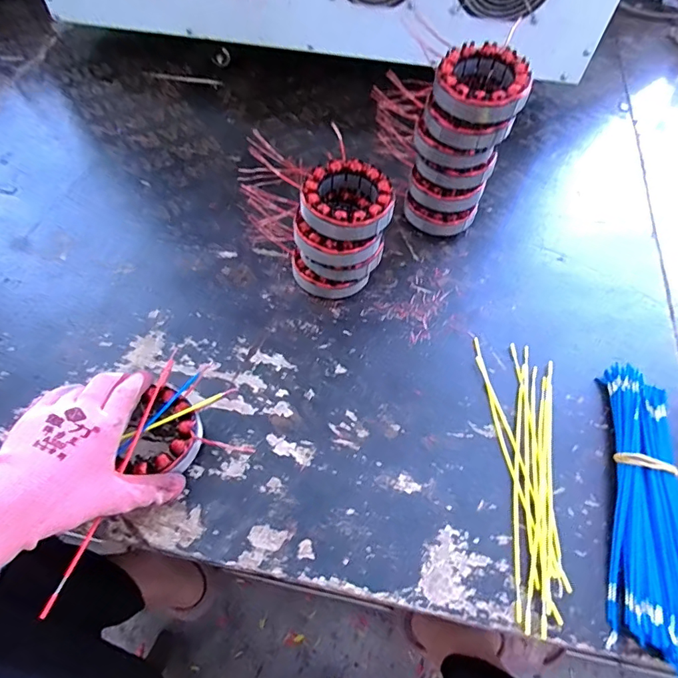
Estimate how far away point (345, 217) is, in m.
0.431
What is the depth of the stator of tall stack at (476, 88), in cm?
44.3
